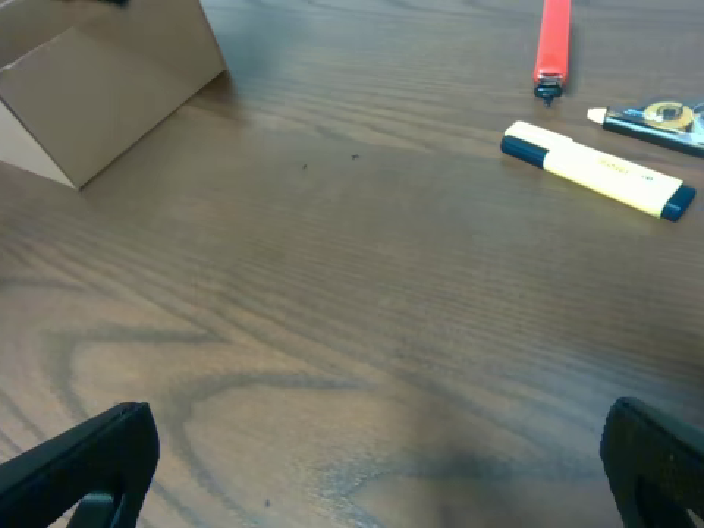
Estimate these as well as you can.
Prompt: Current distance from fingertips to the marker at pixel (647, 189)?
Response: Measured from the fingertips, the marker at pixel (647, 189) is 24.2 centimeters away.

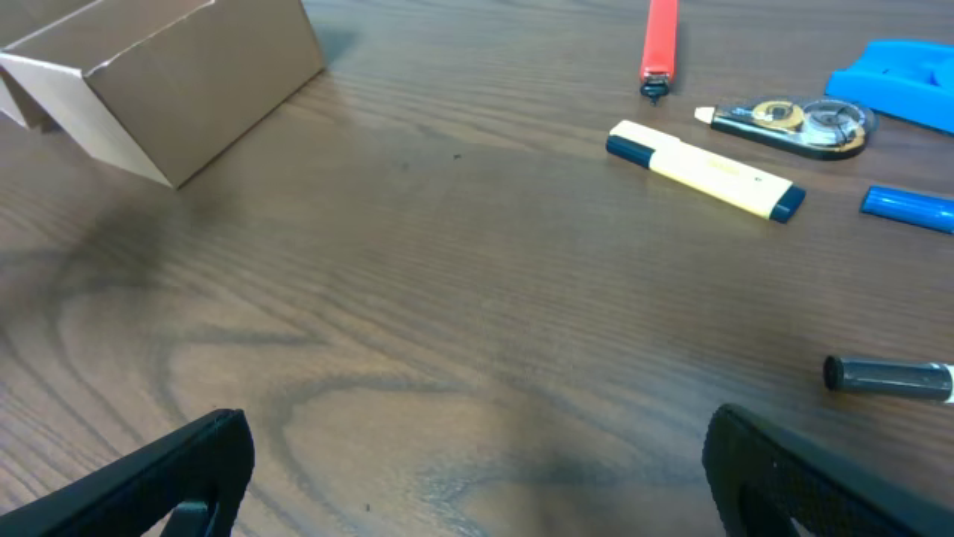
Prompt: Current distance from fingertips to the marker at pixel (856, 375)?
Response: Measured from the fingertips, the marker at pixel (856, 375) is 18.6 centimeters away.

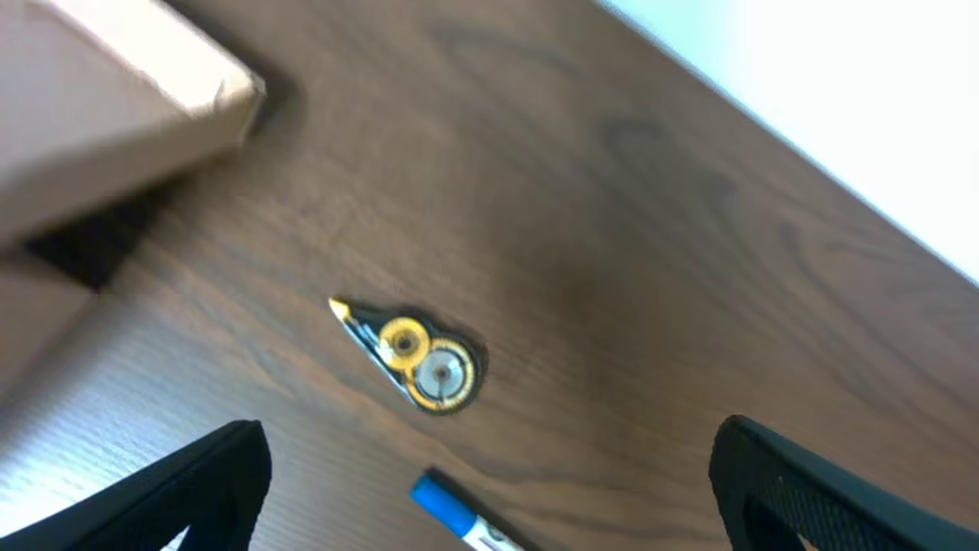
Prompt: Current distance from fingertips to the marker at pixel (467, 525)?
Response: Measured from the fingertips, the marker at pixel (467, 525) is 20.6 centimeters away.

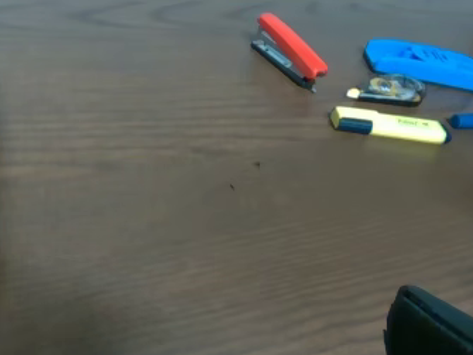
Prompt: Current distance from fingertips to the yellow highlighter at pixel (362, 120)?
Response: Measured from the fingertips, the yellow highlighter at pixel (362, 120) is 37.6 centimeters away.

